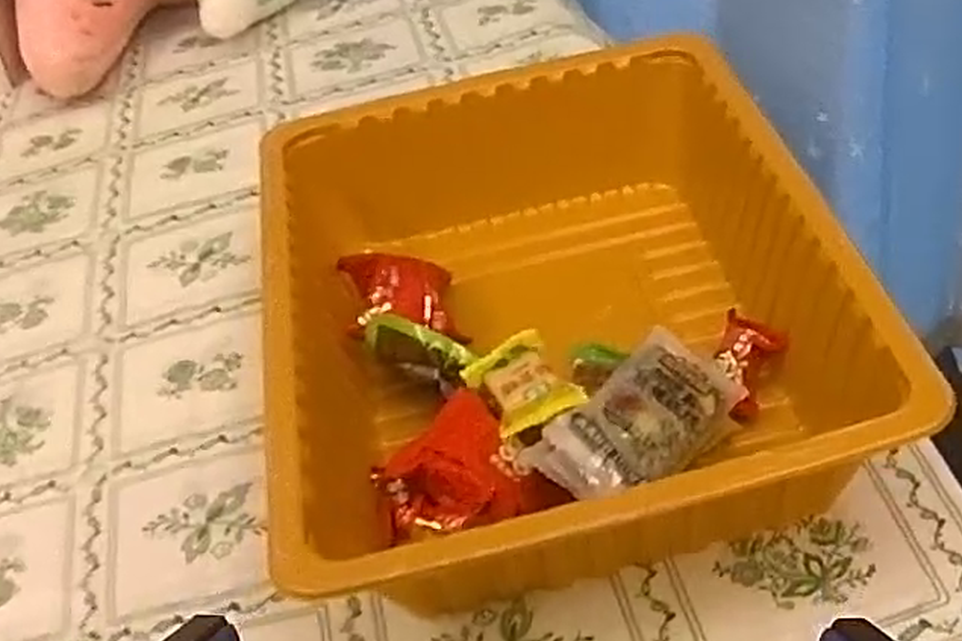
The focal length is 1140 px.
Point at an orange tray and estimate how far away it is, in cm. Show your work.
Pixel: (840, 288)
Edge pixels: (262, 396), (854, 246)
Apparent size = sqrt((854 - 262)**2 + (396 - 246)**2) = 611 px
True size ~ 21.5 cm
Distance from the camera = focal length * true size / apparent size = 1140 * 21.5 / 611 = 40.1 cm
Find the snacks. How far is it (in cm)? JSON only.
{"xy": [556, 402], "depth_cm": 39.2}
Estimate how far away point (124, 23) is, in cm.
73.1
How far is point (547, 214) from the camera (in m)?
0.54
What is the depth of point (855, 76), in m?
1.04
